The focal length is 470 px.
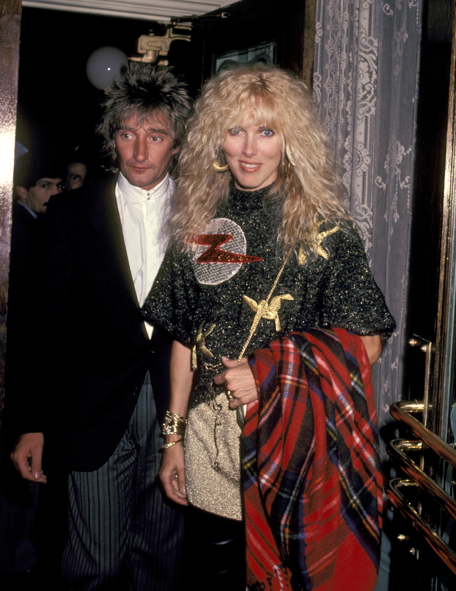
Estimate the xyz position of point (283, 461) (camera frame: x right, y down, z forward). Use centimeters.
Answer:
(13, 40, 114)

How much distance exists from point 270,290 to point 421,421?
508 mm

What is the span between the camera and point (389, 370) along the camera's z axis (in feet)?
6.68

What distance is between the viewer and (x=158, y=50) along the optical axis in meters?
2.83

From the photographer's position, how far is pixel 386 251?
6.65ft

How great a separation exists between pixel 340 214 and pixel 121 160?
874 mm

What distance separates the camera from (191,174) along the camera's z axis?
1.51 meters

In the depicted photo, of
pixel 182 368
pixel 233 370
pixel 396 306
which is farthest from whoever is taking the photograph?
pixel 396 306

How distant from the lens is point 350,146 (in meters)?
2.03

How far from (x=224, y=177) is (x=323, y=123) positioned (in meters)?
0.39

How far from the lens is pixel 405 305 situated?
2.00m

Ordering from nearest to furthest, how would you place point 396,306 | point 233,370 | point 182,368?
1. point 233,370
2. point 182,368
3. point 396,306

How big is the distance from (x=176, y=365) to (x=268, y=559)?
23.1 inches

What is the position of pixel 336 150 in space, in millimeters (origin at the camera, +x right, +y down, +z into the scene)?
(471, -631, 2059)

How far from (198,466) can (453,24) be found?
127 cm

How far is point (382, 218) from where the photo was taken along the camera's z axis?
2018mm

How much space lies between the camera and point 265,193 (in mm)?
1370

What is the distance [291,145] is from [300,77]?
0.53m

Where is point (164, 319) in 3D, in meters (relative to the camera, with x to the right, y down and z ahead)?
(-0.19, 0.07, 1.44)

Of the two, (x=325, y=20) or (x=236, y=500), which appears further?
(x=325, y=20)

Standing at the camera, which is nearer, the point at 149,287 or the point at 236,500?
the point at 236,500

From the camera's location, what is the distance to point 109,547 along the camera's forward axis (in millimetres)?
1639

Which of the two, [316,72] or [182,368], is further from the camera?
[316,72]
